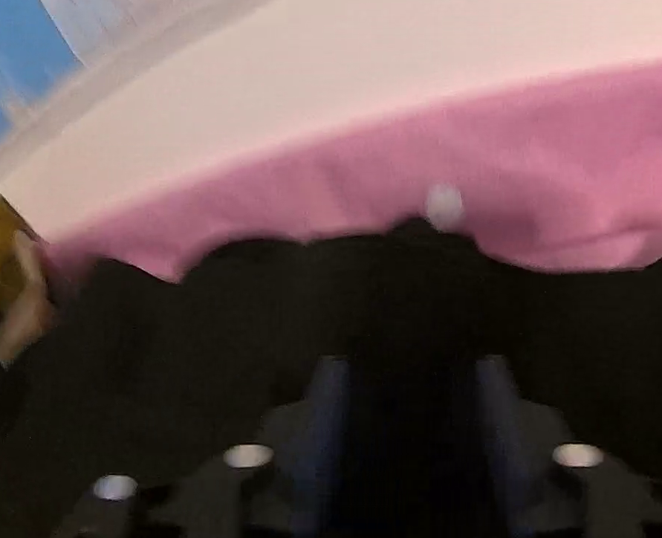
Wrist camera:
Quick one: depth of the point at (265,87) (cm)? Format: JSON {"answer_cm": 24.5}
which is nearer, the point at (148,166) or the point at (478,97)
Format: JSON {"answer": "point at (478,97)"}
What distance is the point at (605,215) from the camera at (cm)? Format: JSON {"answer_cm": 21.9}
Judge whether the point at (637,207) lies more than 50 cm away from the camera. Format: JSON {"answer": false}
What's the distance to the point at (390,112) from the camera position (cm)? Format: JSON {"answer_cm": 23.8}
